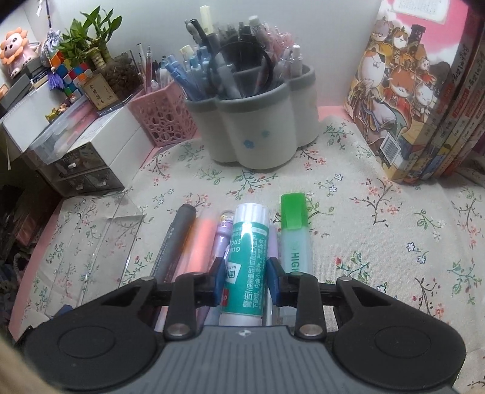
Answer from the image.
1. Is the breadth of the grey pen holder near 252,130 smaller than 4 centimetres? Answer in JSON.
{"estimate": false}
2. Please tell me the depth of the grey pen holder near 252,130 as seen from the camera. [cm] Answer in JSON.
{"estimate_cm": 20}
